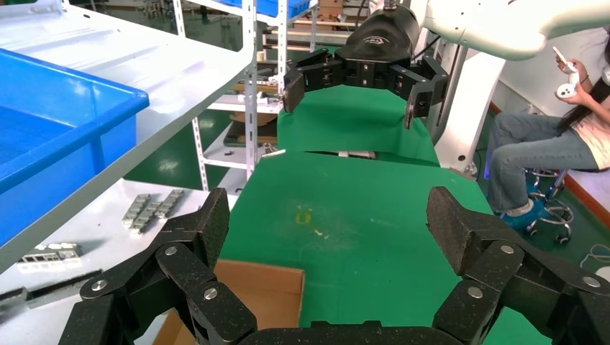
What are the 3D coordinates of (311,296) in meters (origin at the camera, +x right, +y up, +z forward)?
(0.009, -0.204, 0.530)

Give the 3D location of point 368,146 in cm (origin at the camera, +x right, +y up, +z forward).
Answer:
(28.8, 13.8, 143.7)

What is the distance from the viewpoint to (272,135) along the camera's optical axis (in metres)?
1.84

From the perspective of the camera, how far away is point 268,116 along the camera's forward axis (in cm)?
179.9

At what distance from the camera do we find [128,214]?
815 mm

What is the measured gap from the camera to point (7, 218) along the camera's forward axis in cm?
22.9

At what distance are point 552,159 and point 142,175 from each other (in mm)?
2410

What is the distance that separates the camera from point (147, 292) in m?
0.10

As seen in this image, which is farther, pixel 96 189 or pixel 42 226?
pixel 96 189

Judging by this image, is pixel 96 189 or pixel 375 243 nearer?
pixel 96 189

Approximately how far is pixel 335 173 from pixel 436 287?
0.39 metres

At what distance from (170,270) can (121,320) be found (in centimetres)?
1.9

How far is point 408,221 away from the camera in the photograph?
0.71 metres

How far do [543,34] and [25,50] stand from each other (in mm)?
860

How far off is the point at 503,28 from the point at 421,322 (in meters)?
0.50

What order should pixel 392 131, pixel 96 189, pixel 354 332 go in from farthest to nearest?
pixel 392 131, pixel 96 189, pixel 354 332

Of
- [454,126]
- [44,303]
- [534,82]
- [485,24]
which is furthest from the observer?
[534,82]

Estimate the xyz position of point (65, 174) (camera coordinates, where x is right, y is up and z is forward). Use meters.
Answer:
(-0.209, 0.002, 0.269)

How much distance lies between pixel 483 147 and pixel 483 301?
9.801ft

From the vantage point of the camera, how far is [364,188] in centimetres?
80.0

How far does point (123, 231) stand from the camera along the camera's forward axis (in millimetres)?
786

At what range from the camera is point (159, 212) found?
2.716ft

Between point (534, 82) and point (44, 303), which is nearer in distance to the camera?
point (44, 303)
